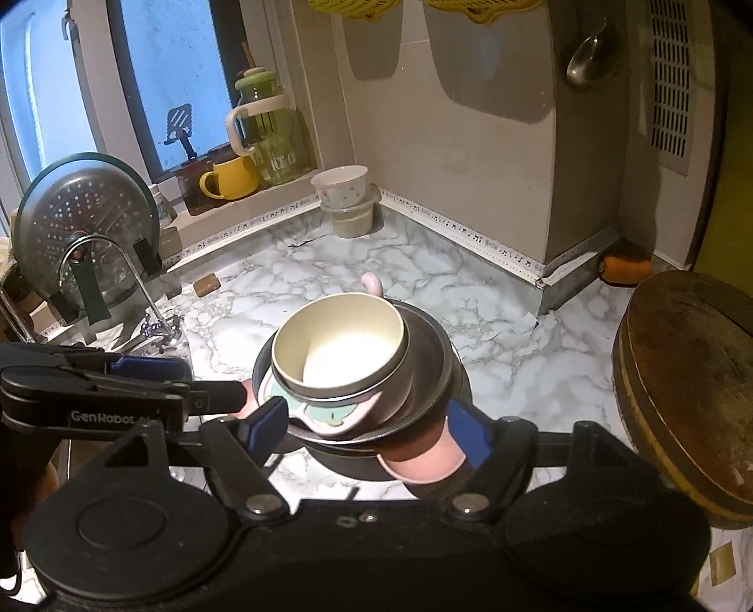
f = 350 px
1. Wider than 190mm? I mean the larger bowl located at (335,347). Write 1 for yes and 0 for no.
0
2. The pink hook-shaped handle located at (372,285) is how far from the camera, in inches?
Around 13.5in.
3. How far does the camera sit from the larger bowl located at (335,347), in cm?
I'd say 32.5cm.
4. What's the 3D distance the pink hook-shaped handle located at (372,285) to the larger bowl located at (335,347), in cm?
Roughly 7.0cm.
